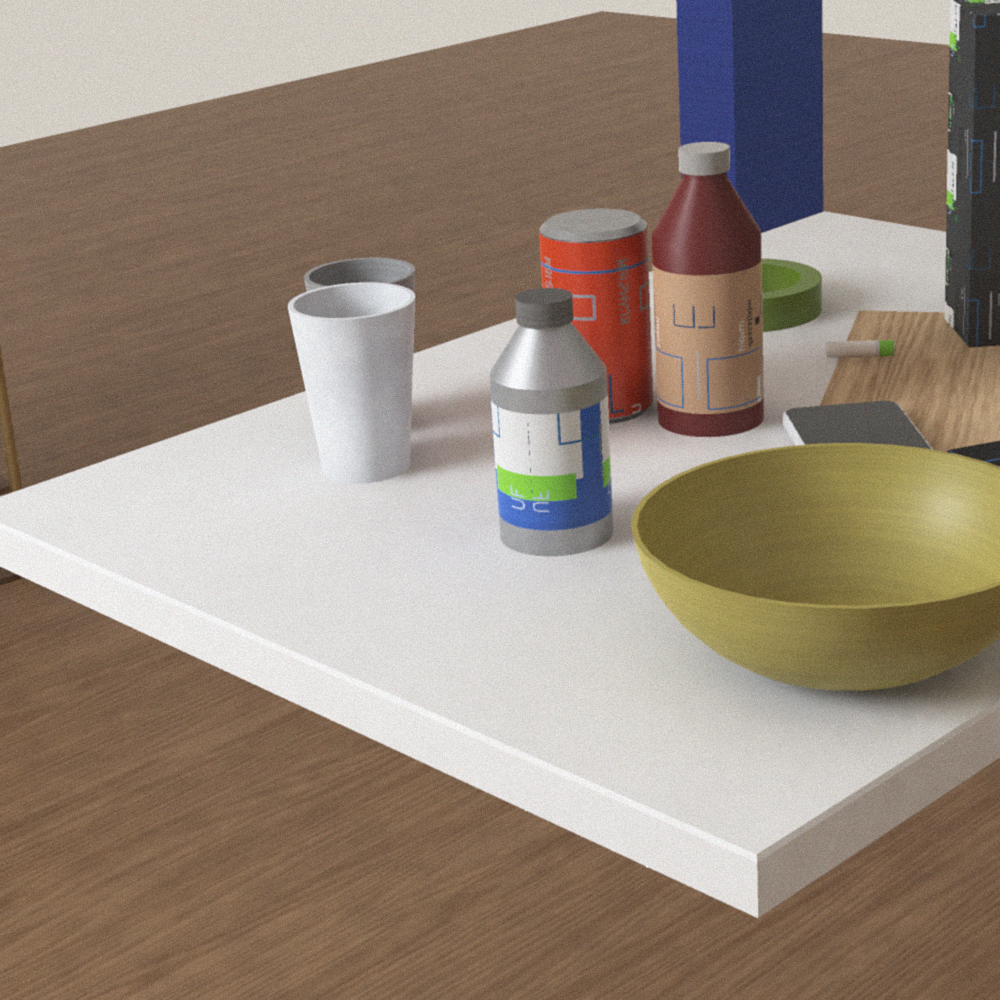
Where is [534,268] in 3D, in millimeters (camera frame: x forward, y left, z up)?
(4443, -72, 484)

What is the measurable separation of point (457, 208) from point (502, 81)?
1533 millimetres

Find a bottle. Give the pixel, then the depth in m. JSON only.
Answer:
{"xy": [551, 432], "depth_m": 1.104}

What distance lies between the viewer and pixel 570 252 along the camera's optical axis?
1274 millimetres

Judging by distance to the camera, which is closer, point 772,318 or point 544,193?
point 772,318

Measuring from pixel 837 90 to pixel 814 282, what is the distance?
463.2 centimetres

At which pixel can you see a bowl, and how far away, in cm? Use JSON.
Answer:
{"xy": [830, 555], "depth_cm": 106.4}

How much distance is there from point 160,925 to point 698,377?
116.7 centimetres

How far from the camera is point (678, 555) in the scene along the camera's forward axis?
1030mm

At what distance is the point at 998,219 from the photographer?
4.519 ft

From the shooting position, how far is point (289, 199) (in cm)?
514.4

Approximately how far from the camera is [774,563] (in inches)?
41.72

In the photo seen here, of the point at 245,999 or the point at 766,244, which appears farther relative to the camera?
the point at 245,999

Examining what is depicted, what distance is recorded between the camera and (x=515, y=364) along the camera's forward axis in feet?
3.62

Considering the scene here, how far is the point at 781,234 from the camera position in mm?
1703

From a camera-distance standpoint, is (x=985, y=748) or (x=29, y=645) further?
(x=29, y=645)

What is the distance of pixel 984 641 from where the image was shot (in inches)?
36.61

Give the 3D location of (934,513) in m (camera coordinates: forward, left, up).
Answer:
(1.052, -0.215, -0.007)

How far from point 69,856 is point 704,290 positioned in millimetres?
1350
